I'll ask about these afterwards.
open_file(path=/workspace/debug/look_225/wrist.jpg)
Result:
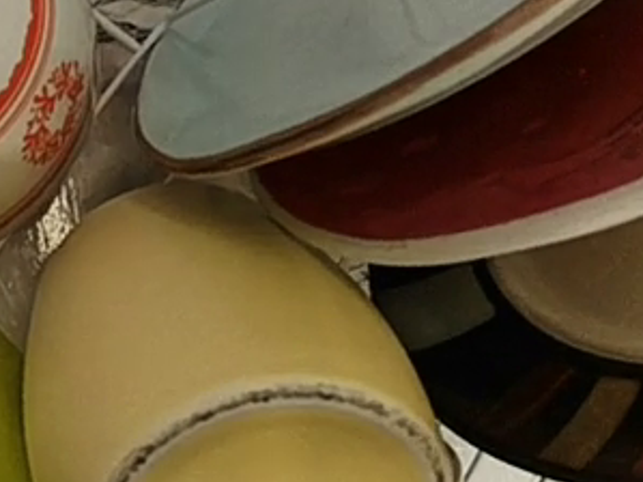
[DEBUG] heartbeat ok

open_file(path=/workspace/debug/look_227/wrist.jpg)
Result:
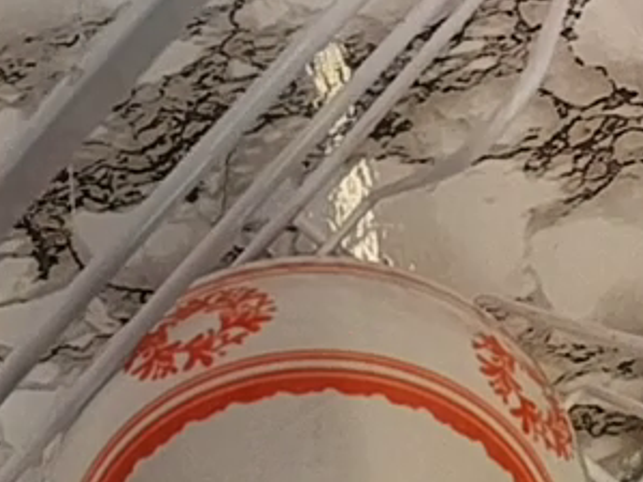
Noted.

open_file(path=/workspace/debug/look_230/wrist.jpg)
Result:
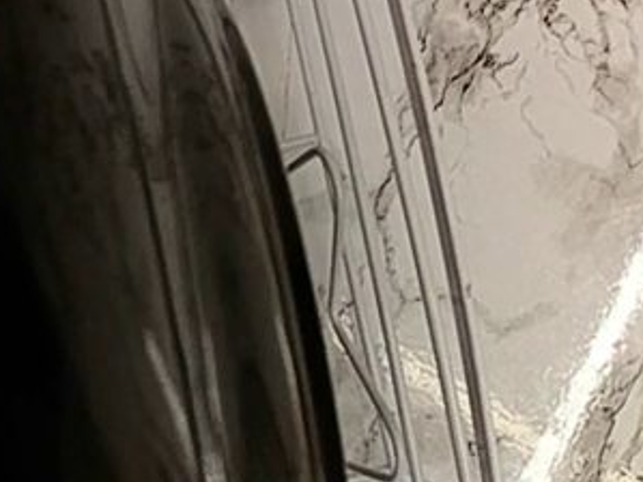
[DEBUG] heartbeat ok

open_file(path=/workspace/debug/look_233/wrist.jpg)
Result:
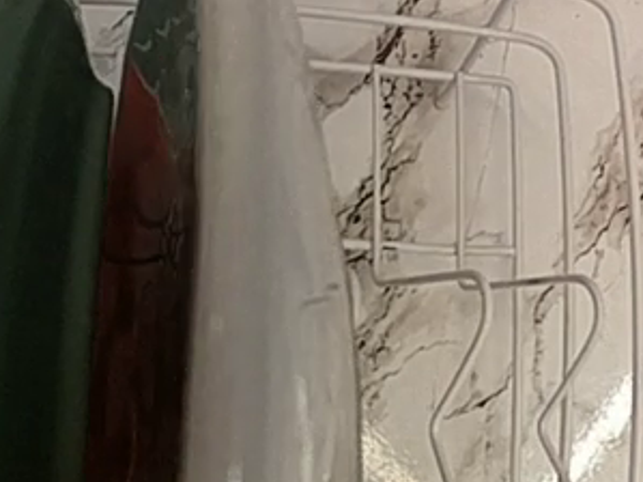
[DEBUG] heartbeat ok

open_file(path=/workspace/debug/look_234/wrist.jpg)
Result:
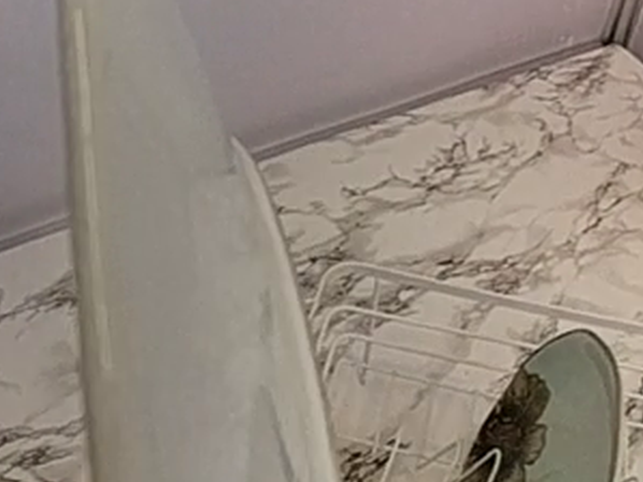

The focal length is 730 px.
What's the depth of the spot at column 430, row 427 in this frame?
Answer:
around 52.2cm
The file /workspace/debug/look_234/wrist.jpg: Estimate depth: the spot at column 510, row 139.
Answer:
around 74.4cm
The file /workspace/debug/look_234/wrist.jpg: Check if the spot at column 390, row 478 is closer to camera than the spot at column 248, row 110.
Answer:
yes
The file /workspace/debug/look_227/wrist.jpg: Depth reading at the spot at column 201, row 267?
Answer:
around 17.4cm
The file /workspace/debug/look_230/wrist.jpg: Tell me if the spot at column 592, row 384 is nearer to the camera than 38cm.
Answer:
yes
